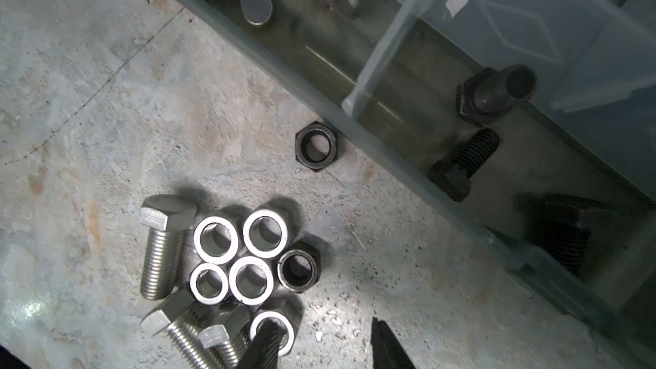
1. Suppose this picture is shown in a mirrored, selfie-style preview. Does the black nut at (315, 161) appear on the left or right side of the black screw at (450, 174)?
right
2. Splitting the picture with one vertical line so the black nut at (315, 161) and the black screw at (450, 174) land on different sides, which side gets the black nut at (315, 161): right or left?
left
